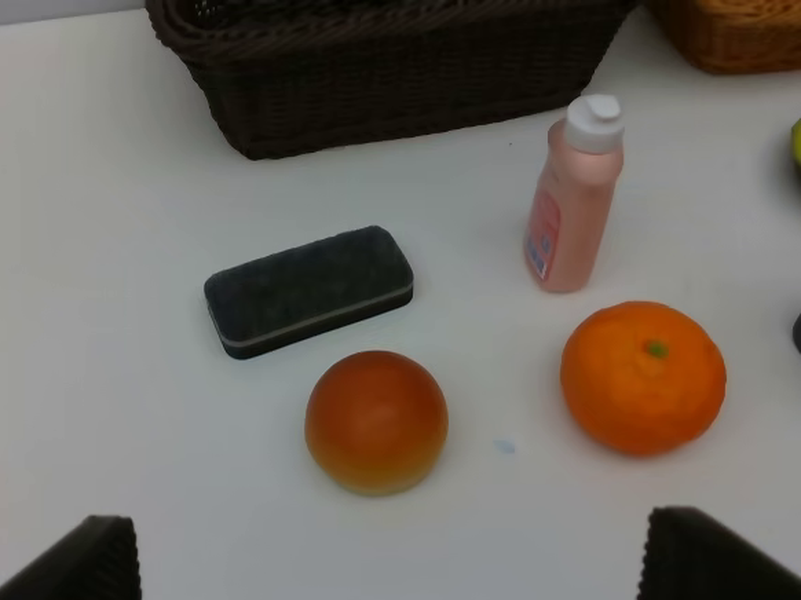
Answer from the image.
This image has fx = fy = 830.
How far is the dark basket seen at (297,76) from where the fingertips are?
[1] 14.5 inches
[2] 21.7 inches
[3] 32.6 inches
1
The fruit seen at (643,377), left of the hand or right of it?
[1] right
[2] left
1
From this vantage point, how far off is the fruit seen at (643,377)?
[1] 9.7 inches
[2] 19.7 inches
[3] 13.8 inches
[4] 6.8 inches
3
